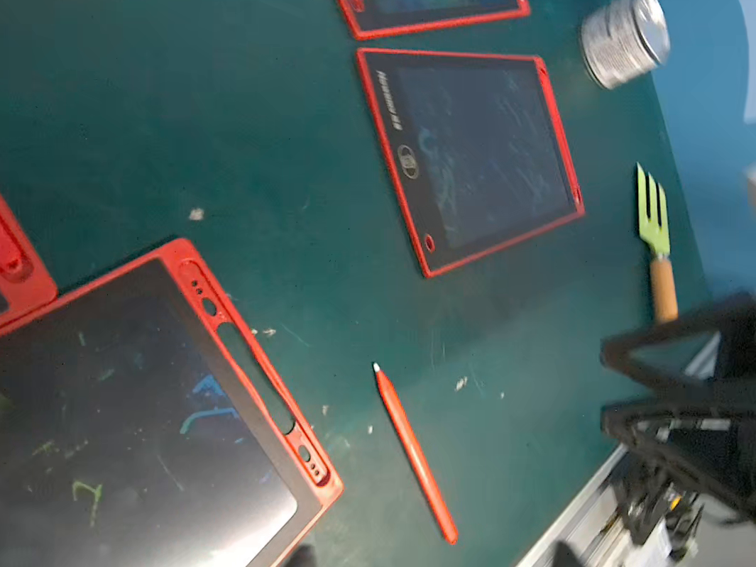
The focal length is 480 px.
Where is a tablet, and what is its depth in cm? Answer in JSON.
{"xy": [466, 116], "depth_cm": 35.5}
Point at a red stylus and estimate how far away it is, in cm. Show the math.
Position in the image: (381, 380)
Edges: (374, 363), (454, 543)
Size in pixels = √((454 - 374)² + (543 - 363)²) = 197 px
Real size ≈ 11.7 cm
Distance from the camera = focal length × real size / size in pixels = 480 × 11.7 / 197 = 28.5 cm
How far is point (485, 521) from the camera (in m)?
0.317
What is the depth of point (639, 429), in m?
0.225
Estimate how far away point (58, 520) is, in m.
0.173
